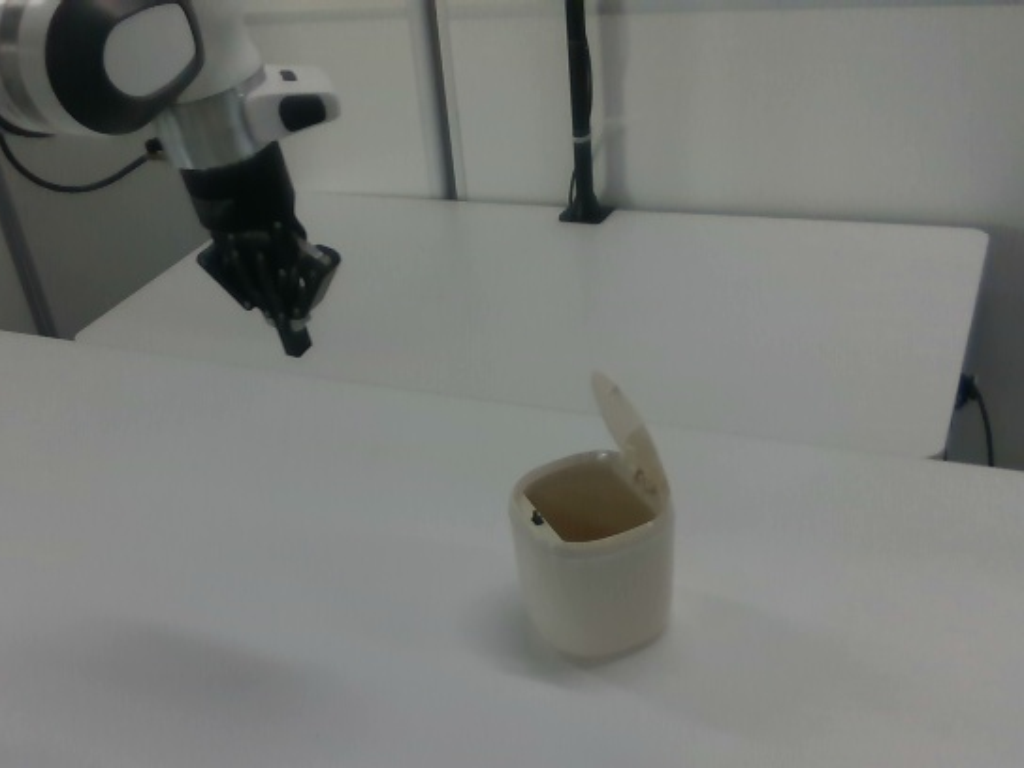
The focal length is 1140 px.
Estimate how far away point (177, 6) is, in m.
0.70
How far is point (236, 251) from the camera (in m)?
0.87
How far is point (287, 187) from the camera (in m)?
0.84
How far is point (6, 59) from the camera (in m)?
0.69
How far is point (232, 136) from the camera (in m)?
0.78
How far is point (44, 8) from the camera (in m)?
0.67
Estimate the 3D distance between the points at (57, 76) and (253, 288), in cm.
25.2
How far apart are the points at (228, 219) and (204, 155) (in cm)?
5.3
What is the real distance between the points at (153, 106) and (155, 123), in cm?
8.4
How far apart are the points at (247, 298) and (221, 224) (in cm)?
9.0
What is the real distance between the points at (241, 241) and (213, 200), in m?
0.06
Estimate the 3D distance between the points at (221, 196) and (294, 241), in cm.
6.4
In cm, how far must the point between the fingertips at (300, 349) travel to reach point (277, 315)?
3.9
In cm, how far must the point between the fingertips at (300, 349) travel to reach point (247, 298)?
6.1
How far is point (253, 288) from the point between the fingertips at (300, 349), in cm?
7.1
